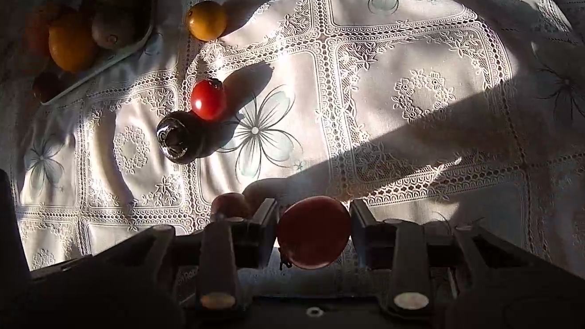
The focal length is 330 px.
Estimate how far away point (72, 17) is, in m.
0.276
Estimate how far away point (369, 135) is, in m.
0.232
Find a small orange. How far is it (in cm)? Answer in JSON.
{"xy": [206, 20], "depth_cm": 27.3}
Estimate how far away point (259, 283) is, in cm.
22.7
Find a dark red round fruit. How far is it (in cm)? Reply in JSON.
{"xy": [314, 227], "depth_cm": 13.0}
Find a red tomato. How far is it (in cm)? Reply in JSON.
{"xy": [209, 98], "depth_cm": 25.0}
